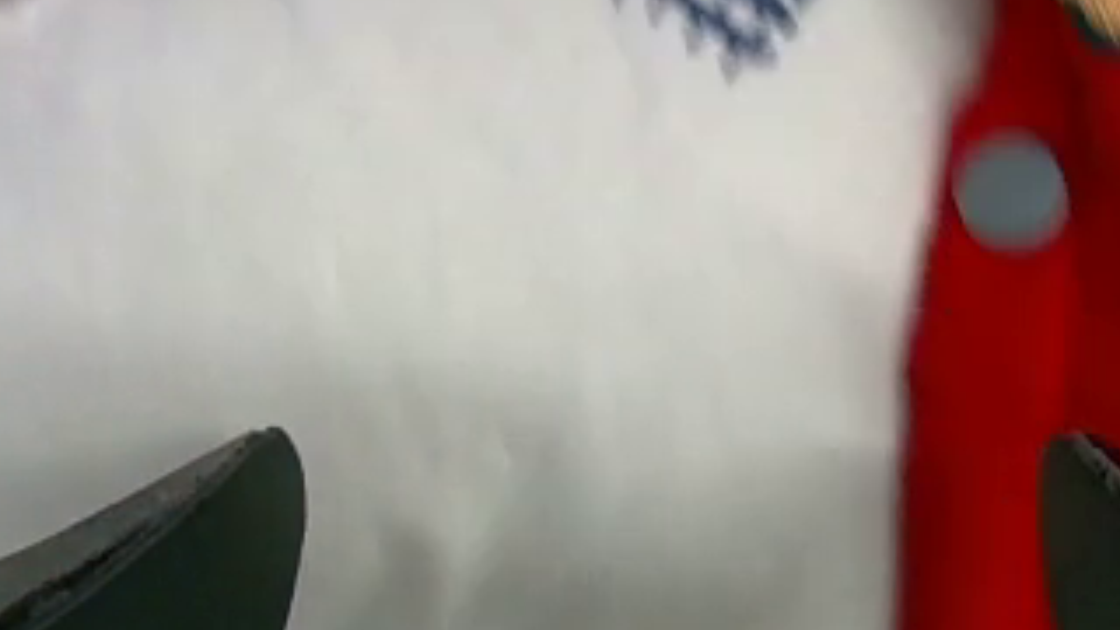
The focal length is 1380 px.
1. The white pillow at (365, 159) is how far from the camera? A rough figure will do. Spell it out.
Eighteen centimetres.
2. width check, the round snap at (1013, 194) vs 3 centimetres: is it wider
Answer yes or no.
No.
3. Camera distance of the round snap at (1013, 194)? A rough figure will do. Spell it out.
Seventeen centimetres.
